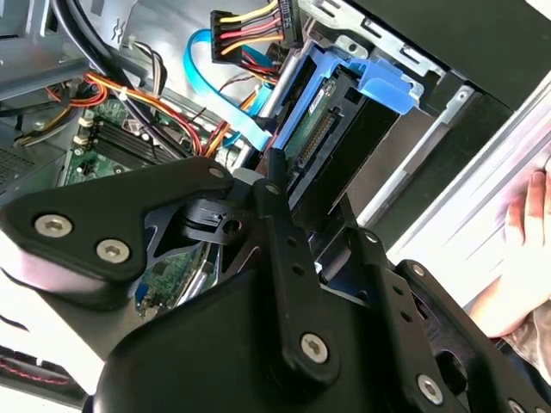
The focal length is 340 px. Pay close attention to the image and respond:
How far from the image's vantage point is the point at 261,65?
21.2cm

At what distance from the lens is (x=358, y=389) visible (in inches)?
2.69

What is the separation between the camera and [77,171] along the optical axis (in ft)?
1.186

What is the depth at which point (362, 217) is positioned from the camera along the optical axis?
202mm

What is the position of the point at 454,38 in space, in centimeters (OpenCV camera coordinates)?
(7.9, -7.3, 14.8)

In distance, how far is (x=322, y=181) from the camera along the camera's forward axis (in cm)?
13.3

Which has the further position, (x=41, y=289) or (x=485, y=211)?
(x=485, y=211)

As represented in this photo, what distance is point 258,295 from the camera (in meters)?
0.079

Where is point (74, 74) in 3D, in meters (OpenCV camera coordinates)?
(-0.160, -0.104, 0.270)

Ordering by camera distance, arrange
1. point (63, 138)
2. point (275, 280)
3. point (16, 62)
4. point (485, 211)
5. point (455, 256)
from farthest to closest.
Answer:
point (455, 256), point (485, 211), point (63, 138), point (16, 62), point (275, 280)

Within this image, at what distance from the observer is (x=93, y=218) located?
72 millimetres

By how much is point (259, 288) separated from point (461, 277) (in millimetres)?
440

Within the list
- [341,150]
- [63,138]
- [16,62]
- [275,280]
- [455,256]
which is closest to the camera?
[275,280]

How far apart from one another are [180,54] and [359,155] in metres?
0.253

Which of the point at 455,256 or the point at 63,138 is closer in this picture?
the point at 63,138

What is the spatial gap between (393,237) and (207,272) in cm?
19.7

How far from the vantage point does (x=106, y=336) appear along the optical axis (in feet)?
0.206

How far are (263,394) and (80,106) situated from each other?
310 millimetres

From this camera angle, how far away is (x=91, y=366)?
2.38 inches

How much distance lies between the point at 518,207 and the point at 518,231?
0.086 ft

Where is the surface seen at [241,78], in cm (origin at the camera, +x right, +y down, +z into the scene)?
(-3.1, -12.0, 32.3)

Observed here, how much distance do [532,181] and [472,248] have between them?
0.103 meters

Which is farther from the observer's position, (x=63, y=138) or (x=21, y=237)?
(x=63, y=138)
